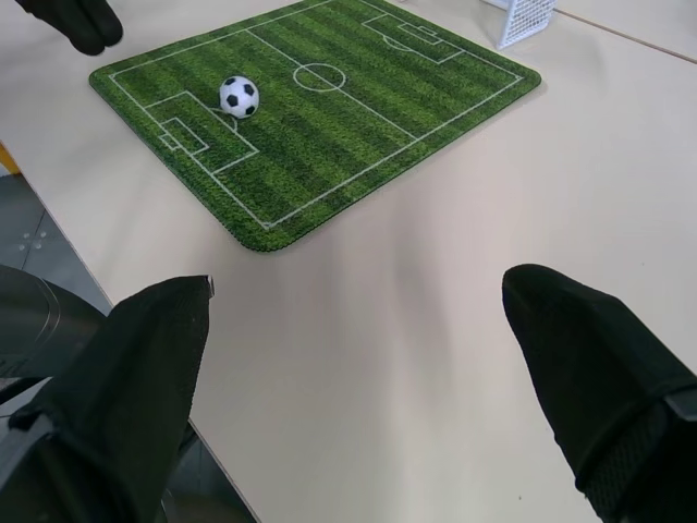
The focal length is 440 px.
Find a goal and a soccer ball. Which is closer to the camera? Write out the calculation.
Goal: at (523, 20), depth ≈ 32.7 cm
Soccer ball: at (237, 97), depth ≈ 25.1 cm
Compare the depths: 25.1 < 32.7
Closer to the camera: soccer ball
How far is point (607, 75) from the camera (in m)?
0.307
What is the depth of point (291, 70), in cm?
30.0
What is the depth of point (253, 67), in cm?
30.2
